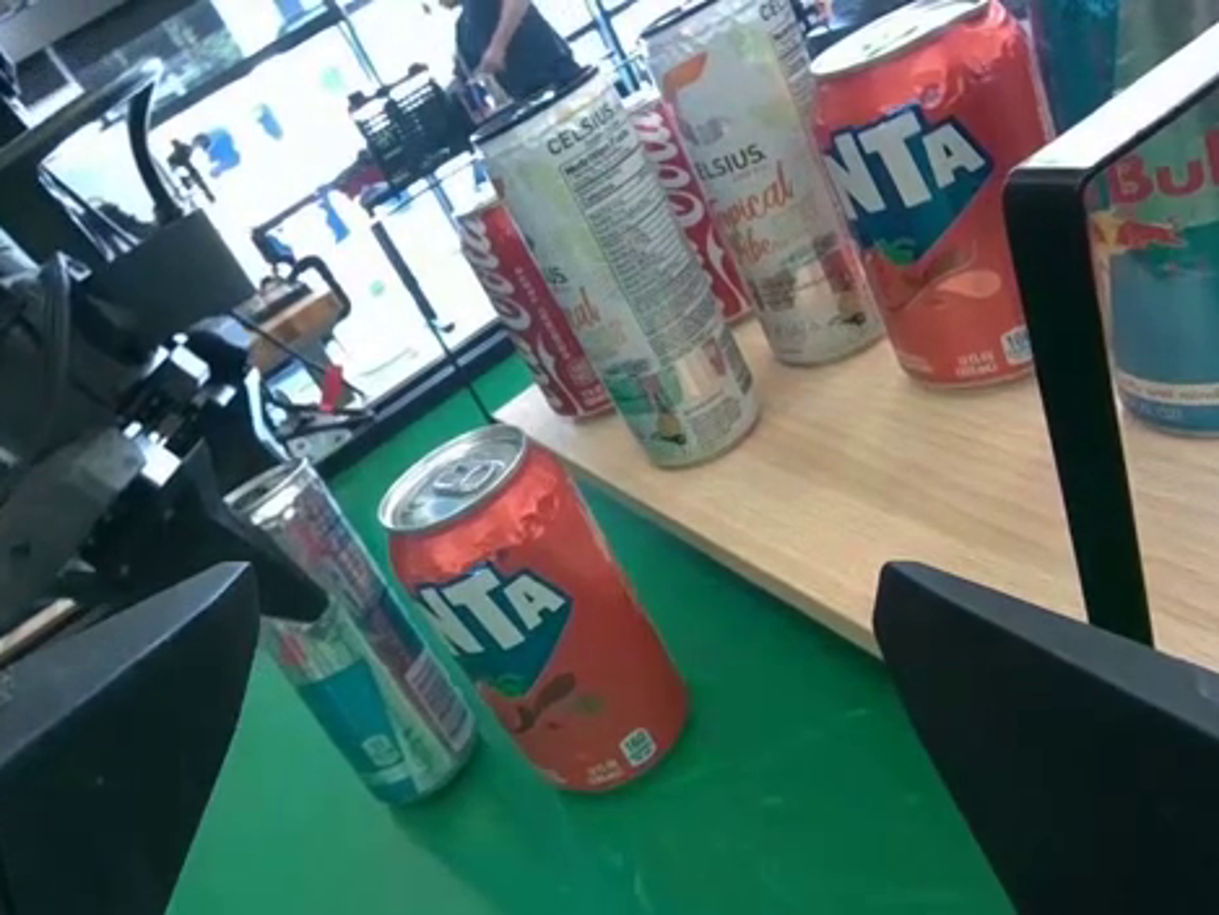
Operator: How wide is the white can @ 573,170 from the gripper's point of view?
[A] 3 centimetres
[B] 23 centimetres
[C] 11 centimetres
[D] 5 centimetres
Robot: [D]
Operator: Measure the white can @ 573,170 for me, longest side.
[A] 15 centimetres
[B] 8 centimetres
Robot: [A]
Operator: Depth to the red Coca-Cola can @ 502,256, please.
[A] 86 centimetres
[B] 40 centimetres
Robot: [B]
